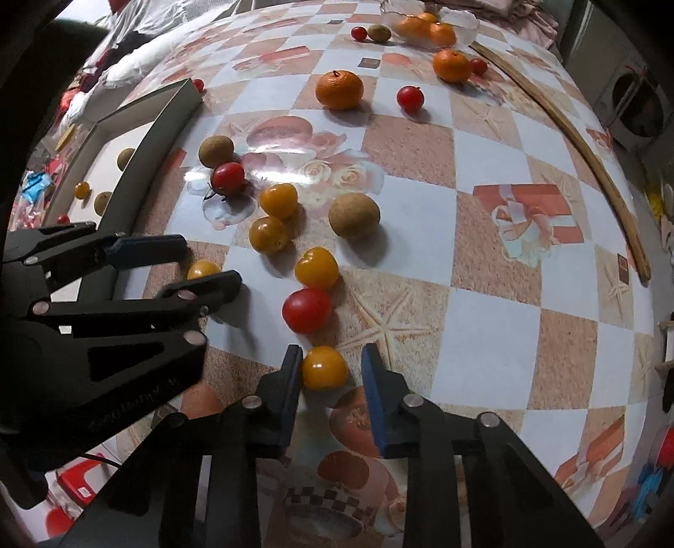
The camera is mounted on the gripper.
### Looking at this photo, what's the depth of the point at (485, 311)? In metres, please. No need to be exact.
About 0.12 m

### Roughly how far is the point at (413, 233) from the point at (522, 422) in the actual scene? In metres, please. No need to be exact.
About 0.13 m

### What's the distance from my viewpoint to the point at (413, 233)? In metres, please. No need to be exact.
About 0.14 m

### What's the distance to the point at (114, 289) from the camera position? In metres, please. No need to be exact.
About 0.16 m

### depth from camera for the point at (522, 422)
In metres, please. No need to be exact.
About 0.11 m

### Can you tell if the point at (210, 159) is more than 0.31 m away from the camera? Answer yes or no.
No

### I want to know how far the point at (368, 182) is from the camera. In metres, please. No need to be exact.
About 0.15 m

### Depth estimate for the point at (386, 99), please. In metres, please. No need to be exact.
About 0.17 m

